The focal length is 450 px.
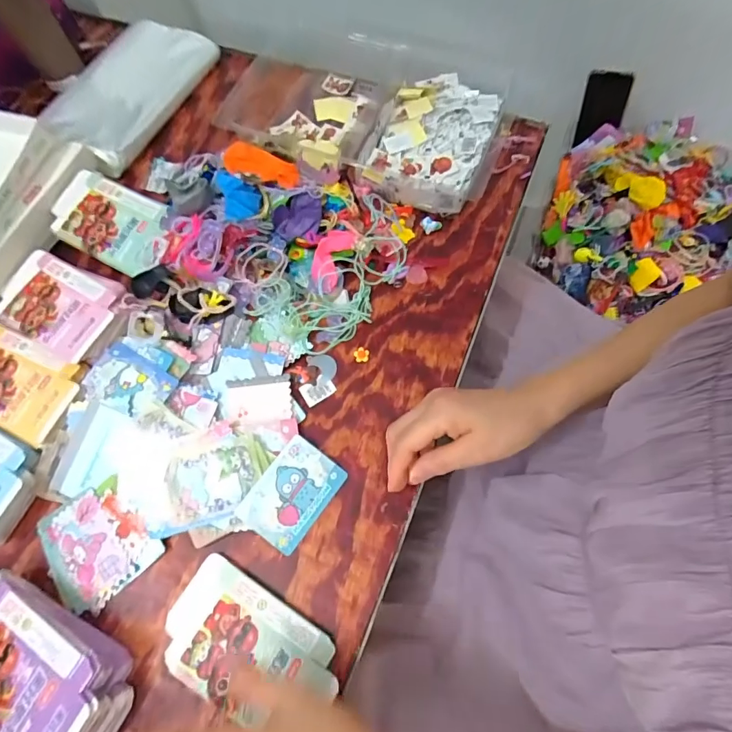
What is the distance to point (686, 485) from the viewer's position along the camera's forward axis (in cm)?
23.1

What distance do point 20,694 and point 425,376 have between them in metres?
0.412

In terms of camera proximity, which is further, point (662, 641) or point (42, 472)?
point (42, 472)

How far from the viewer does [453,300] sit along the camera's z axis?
1.599ft

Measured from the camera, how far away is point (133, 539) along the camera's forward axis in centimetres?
40.0

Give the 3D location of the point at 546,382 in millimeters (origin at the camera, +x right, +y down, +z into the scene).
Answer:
(148, 13, 369)

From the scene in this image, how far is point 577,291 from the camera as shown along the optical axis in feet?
2.324

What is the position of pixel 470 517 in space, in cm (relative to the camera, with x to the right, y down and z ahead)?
(11.0, 15.9, 47.3)

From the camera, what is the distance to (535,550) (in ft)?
1.246

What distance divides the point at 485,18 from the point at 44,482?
32.59 inches

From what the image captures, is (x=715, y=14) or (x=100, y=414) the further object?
(x=715, y=14)

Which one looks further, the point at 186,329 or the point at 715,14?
the point at 715,14

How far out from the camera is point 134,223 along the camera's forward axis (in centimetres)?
51.1

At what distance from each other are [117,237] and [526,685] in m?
0.609

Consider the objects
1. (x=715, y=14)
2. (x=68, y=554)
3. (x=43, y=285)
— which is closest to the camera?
(x=68, y=554)

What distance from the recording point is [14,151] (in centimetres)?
52.6

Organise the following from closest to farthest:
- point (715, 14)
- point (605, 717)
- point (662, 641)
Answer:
point (662, 641), point (605, 717), point (715, 14)

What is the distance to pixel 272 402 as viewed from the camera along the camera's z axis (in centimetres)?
44.0

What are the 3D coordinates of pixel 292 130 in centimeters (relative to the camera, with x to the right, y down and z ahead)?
(-9.4, -30.2, 57.8)

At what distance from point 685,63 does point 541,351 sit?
622 mm

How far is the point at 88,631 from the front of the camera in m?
0.369

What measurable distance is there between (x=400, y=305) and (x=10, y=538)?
1.427 ft

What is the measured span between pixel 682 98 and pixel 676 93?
0.060ft
